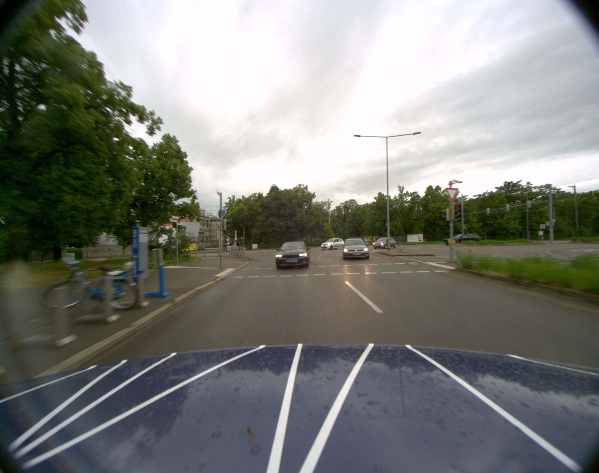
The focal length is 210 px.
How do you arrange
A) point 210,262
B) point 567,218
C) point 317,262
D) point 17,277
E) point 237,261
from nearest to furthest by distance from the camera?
1. point 17,277
2. point 317,262
3. point 210,262
4. point 237,261
5. point 567,218

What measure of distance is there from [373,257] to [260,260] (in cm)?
949

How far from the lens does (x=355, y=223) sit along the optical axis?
68.8 metres

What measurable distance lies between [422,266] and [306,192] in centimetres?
4033

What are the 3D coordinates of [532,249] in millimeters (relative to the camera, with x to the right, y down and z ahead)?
(22703, 1005, 20575)

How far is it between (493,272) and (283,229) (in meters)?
45.3

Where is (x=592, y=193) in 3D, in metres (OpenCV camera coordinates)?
(69.51, -10.68, 50.05)

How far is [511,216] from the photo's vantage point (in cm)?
4546

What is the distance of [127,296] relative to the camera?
13.6 ft

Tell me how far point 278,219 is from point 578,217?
228ft

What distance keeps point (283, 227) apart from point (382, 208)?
23.9 meters

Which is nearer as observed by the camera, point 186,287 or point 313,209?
point 186,287

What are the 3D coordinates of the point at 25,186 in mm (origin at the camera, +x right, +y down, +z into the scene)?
(-10366, -1987, 7940)

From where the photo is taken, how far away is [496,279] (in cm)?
674

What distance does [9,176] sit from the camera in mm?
7263

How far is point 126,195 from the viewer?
403 inches

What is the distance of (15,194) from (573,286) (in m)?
16.3

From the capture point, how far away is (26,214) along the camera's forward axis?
700cm

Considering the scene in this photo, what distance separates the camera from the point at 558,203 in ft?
152

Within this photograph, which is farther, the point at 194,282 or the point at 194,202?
the point at 194,202

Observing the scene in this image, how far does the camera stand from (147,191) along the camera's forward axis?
1585 centimetres

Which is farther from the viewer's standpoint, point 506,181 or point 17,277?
point 506,181

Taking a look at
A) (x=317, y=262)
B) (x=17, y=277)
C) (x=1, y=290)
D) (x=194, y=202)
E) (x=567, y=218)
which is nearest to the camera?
(x=1, y=290)
